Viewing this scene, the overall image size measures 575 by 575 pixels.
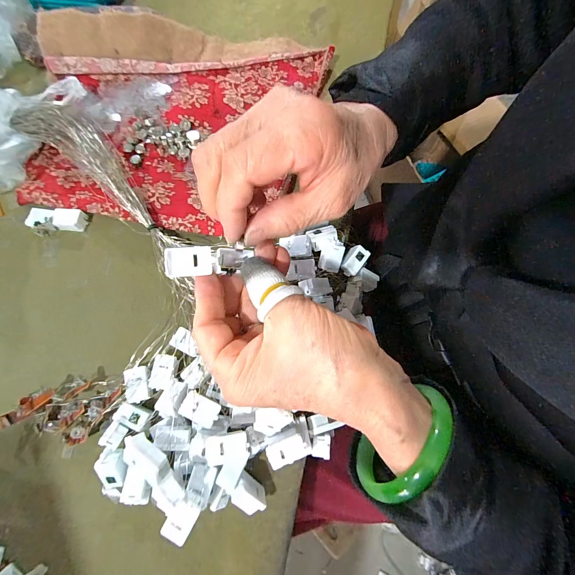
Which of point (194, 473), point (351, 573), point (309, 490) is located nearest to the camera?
point (194, 473)

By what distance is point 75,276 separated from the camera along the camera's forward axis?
0.276 metres

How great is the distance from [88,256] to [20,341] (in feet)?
0.303

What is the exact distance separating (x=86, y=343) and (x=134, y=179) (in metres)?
0.157

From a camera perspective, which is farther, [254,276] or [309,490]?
[309,490]

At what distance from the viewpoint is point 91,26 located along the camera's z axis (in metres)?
0.294

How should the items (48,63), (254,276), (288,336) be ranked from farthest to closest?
(48,63), (254,276), (288,336)

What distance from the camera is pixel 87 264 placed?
0.278m

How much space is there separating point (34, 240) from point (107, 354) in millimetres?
136

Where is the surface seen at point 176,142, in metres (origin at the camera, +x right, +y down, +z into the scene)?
(-0.111, -0.145, 0.298)

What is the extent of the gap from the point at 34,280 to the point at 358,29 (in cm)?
44.4

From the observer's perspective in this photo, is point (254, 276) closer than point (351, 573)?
Yes

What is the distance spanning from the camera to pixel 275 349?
15.4 cm

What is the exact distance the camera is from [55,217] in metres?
0.282

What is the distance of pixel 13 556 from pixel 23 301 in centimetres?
19.7

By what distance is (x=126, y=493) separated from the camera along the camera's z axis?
0.216 meters

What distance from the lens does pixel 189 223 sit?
280mm

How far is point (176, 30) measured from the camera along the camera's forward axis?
31.1cm

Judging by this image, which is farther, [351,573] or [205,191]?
[351,573]

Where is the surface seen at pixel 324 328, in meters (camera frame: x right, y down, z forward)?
(0.019, 0.021, 0.151)

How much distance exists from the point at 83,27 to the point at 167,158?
150 millimetres

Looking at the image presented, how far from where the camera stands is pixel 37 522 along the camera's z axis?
0.229 metres

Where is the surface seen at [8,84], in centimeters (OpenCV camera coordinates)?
(-31.7, -23.1, 34.1)
